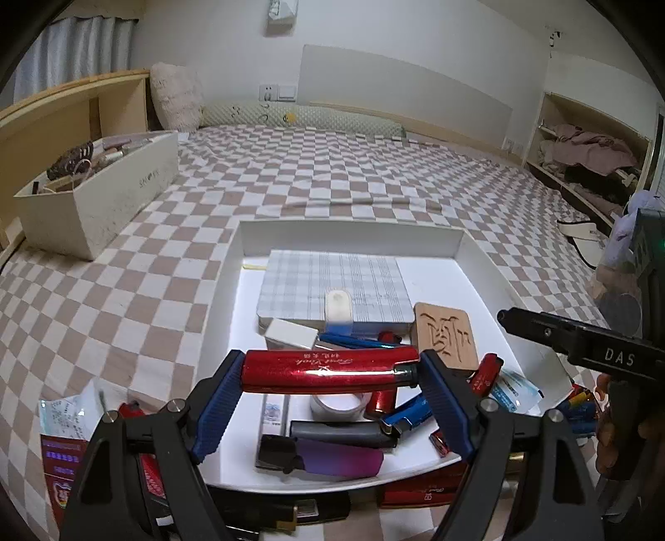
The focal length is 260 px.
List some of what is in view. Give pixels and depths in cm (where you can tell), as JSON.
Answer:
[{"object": "white storage box", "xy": [99, 196]}, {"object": "red box", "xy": [62, 470]}, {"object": "glossy red lighter", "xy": [324, 371], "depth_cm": 10.4}, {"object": "checkered bedspread", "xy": [124, 300], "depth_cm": 22.1}, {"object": "tape roll", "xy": [339, 404], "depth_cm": 16.0}, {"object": "carved wooden coaster", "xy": [445, 337], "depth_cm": 21.8}]

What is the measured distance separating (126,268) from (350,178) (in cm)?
46.4

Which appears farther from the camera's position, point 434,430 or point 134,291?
point 134,291

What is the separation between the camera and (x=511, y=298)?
0.245 meters

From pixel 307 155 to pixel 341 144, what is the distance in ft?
0.701

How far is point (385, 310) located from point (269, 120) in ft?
3.259

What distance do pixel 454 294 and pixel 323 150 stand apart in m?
0.591

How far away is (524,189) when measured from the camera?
2.615 feet

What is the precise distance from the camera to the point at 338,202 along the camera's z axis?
439 mm

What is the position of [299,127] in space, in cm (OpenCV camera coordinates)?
(-12.0, -61.6, 86.2)

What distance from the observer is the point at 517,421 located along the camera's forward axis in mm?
60

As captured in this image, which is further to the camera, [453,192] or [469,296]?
[453,192]

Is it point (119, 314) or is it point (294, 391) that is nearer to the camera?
point (294, 391)

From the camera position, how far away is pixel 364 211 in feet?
1.411

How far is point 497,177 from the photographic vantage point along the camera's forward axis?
82.5 cm

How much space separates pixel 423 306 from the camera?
0.244m

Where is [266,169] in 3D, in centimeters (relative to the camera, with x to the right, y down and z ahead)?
(-14.6, -26.7, 53.4)

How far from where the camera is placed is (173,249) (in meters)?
0.301
